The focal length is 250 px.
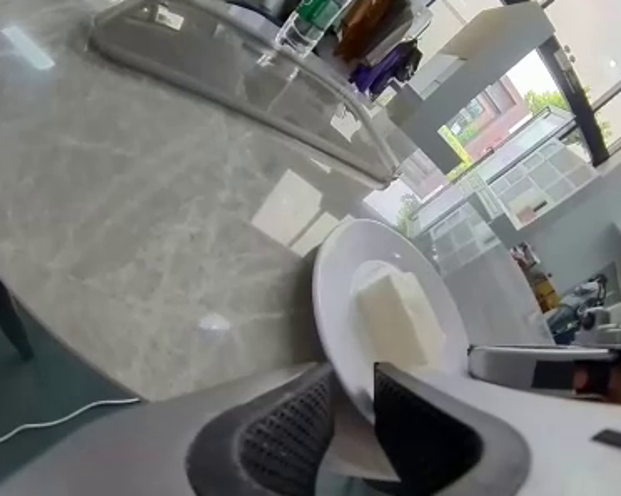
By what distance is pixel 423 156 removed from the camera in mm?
578

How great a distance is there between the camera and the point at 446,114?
1.479 m

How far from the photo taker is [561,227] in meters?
2.855

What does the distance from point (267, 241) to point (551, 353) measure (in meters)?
0.204

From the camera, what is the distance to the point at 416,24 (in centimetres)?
185.2

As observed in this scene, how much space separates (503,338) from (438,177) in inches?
16.55

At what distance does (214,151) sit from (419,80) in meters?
2.381

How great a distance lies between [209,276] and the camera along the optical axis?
0.107m

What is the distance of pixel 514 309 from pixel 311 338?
0.460 metres

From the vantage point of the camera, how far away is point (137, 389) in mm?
70

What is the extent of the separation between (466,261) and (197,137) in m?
0.367

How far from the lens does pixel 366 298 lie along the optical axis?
137mm

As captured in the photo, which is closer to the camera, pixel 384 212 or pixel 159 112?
pixel 159 112

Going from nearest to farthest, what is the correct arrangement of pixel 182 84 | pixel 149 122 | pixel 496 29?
pixel 149 122
pixel 182 84
pixel 496 29

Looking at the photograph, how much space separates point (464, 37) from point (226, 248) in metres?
2.603

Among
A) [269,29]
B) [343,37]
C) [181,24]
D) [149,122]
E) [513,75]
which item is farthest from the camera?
[513,75]

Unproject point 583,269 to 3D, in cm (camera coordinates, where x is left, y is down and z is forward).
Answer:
(-514.8, 50.1, 314.9)

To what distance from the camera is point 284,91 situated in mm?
261

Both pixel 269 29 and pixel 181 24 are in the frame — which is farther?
pixel 269 29

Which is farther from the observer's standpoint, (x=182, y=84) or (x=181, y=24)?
(x=181, y=24)

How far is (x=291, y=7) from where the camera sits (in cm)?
194.7

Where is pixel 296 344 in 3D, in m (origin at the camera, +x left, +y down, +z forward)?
(0.007, 0.044, 0.112)

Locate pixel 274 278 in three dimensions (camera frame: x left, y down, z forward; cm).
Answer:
(1.8, 1.5, 12.6)
